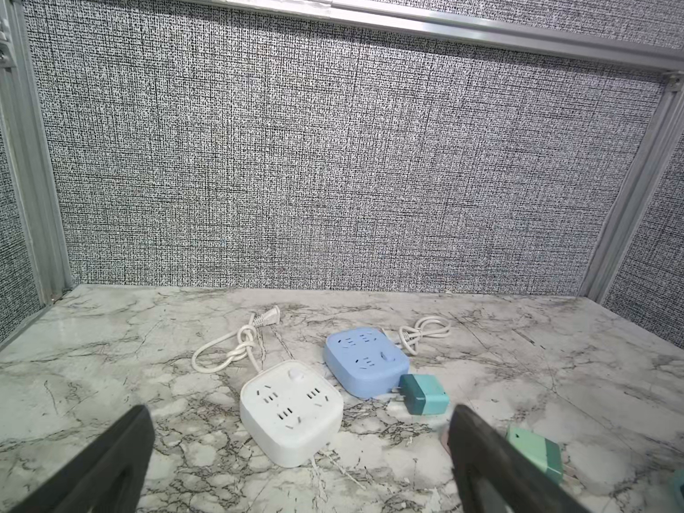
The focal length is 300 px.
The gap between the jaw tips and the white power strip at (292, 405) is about 259 millimeters.
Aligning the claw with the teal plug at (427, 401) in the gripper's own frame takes 156 millimeters right and 224 millimeters down.
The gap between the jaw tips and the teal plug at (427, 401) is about 328 millimeters.
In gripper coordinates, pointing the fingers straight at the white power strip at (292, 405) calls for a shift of 4 millimeters left and 201 millimeters down.
